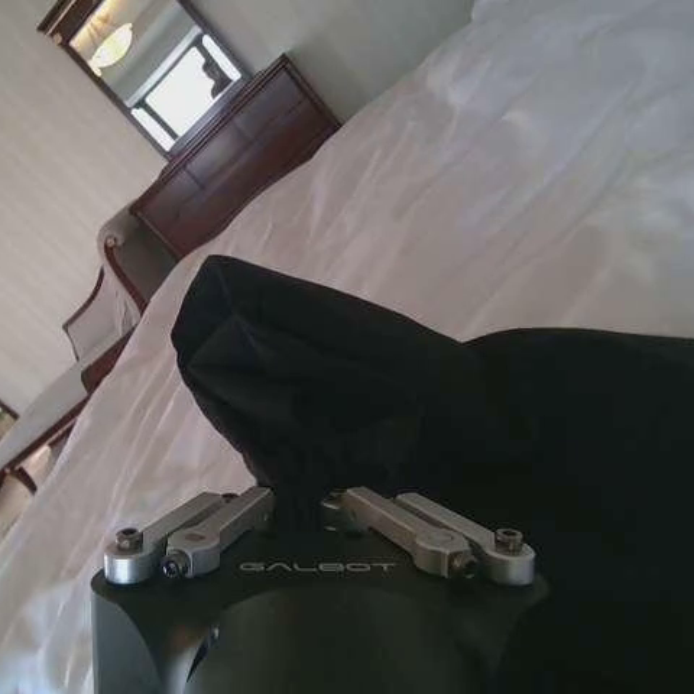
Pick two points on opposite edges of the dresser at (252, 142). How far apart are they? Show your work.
Actual size ≈ 113.8 cm
Endpoints: (151, 231), (312, 90)
Size in pixels = √((312 - 151)² + (231 - 90)²) = 214 px
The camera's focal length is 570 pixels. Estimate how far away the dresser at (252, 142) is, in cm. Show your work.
Depth = focal length · actual size / size in pixels = 570 · 113.8 / 214 = 303.1 cm
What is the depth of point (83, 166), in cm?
350.6
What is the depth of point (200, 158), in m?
2.974
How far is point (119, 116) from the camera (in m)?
3.345
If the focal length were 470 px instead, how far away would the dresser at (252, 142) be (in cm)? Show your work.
Depth = focal length · actual size / size in pixels = 470 · 113.8 / 214 = 249.9 cm
